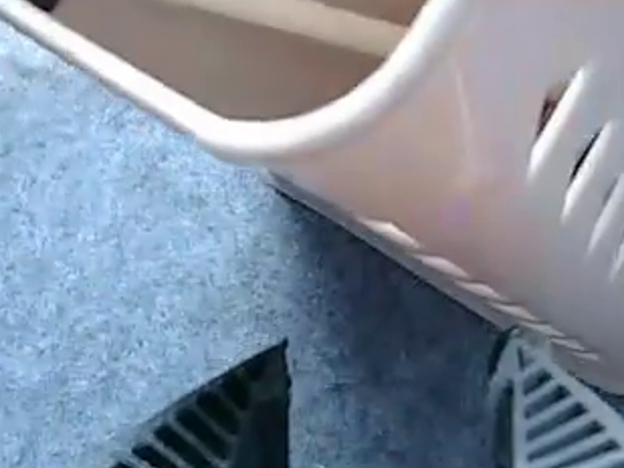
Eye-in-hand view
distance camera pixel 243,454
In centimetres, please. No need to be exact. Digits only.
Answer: 11
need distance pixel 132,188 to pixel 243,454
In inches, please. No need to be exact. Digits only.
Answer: 9
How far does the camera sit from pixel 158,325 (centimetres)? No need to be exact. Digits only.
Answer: 30
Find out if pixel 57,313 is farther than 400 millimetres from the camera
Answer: Nope.
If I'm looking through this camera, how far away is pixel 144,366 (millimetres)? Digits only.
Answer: 300
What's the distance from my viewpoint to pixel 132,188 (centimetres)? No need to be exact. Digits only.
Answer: 32
